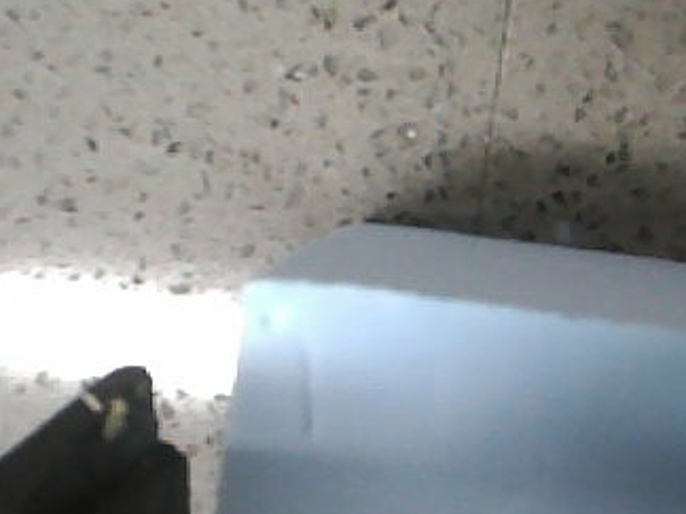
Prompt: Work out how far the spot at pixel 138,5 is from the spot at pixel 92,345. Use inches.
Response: 2.1 in

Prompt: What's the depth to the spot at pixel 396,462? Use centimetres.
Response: 10.3 cm

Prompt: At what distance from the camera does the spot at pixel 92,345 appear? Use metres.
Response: 0.171 m

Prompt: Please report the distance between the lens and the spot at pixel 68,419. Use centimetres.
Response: 10.5 cm

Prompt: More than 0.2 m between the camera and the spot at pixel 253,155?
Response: no

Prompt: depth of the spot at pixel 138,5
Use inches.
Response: 6.5 in

